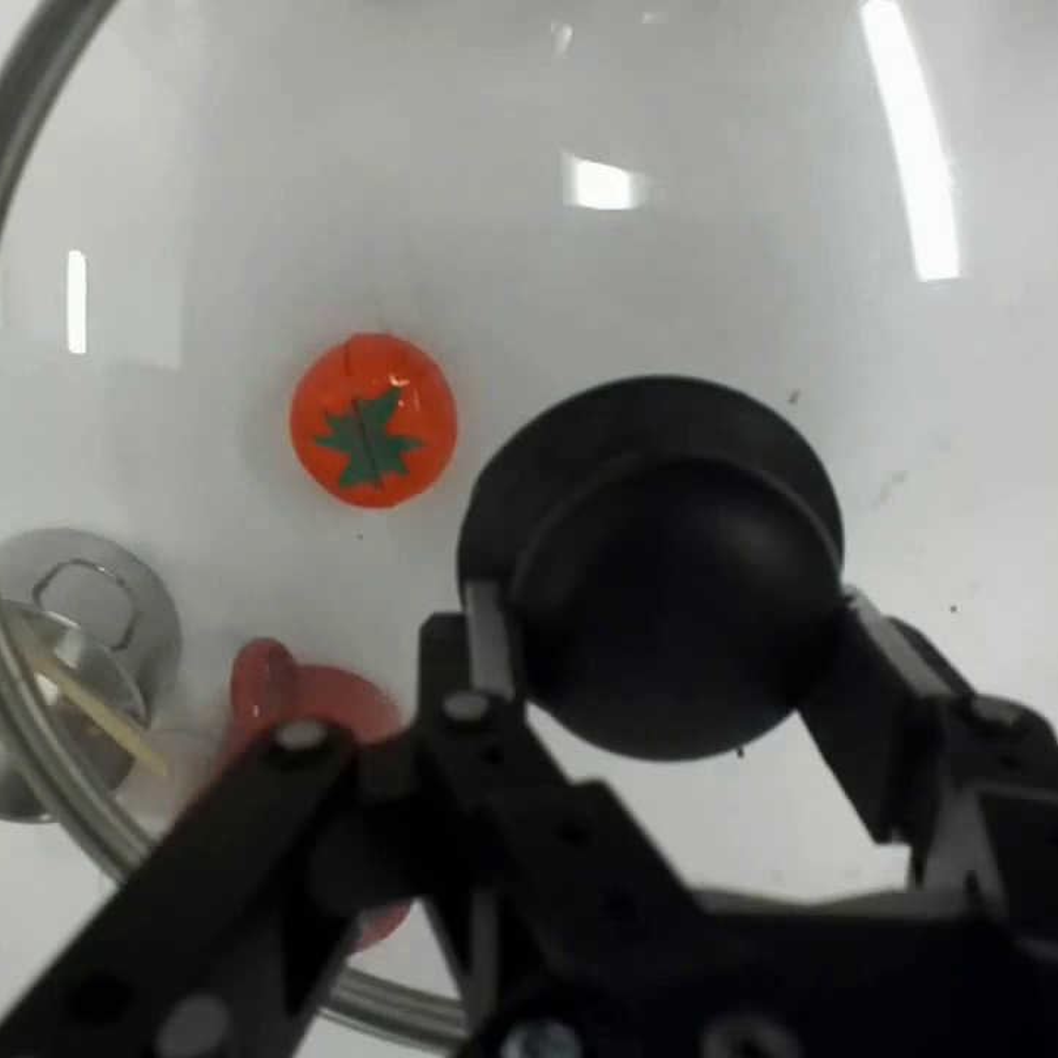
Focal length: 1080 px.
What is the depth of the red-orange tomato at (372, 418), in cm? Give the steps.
Real size: about 6.0 cm
Edge pixels: (315, 361), (434, 480)
Size in the image = sqrt((434 - 315)^2 + (480 - 361)^2) = 168 px
Distance = focal length * real size / size in the image = 1080 * 6.0 / 168 = 38.6 cm
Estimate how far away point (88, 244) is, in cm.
39.2
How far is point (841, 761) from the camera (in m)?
0.15
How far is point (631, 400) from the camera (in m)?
0.18
